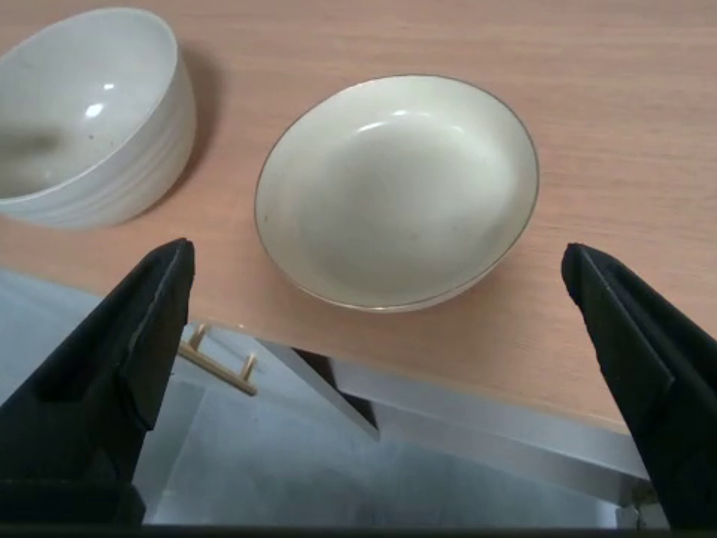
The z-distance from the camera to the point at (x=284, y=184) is 0.303m.
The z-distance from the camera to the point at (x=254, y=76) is 0.390m.
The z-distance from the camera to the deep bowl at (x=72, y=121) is 0.339m.
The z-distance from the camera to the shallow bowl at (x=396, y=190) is 0.296m.
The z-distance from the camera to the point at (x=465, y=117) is 0.295m.
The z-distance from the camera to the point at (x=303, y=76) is 0.378m.
